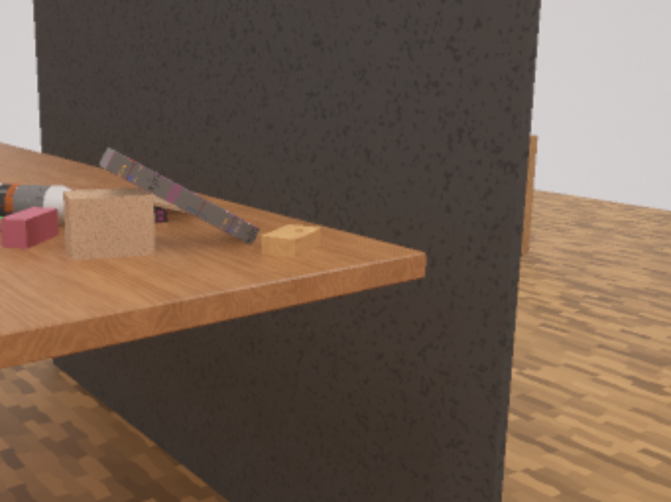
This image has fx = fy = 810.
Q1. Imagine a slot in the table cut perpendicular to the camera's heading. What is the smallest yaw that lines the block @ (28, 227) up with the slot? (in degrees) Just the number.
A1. 82

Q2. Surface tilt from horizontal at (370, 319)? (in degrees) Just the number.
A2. 90

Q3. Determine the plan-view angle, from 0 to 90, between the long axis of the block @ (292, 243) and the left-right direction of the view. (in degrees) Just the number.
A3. 68

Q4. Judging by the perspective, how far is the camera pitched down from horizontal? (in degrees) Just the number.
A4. 13

